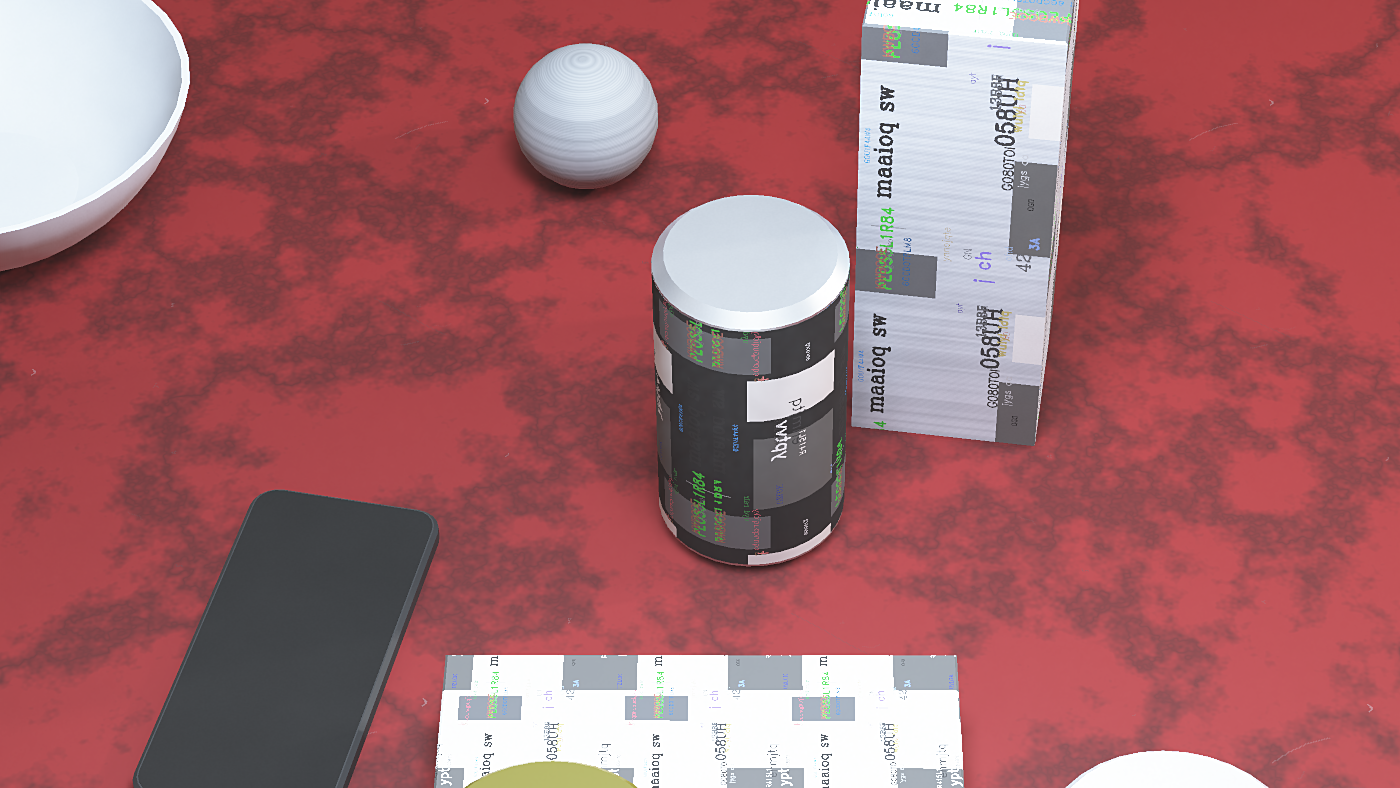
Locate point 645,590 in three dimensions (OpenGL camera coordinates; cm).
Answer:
(-1.9, -6.9, -114.5)

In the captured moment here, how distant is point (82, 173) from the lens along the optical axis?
1.302 m

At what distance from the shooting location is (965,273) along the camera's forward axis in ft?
3.735

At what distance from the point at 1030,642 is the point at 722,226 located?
179 millimetres

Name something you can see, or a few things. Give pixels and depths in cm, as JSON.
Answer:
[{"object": "ball", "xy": [585, 116], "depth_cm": 125.7}, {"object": "box", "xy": [959, 212], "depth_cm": 111.9}]

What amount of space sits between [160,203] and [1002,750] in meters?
0.421

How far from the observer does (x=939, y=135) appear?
1097 mm

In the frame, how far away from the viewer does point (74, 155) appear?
4.297 ft

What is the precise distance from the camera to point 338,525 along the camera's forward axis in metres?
1.158

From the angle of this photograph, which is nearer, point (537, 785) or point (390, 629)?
point (537, 785)

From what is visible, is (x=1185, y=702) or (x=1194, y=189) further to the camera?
(x=1194, y=189)

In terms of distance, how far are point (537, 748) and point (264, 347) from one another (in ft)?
0.832

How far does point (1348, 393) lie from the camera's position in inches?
47.64

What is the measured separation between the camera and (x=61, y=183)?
4.259 ft

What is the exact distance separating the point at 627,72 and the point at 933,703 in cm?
32.3

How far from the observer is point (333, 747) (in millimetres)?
1087

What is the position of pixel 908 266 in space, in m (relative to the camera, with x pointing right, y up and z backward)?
(0.072, 0.044, -1.141)

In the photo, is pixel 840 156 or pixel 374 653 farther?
pixel 840 156
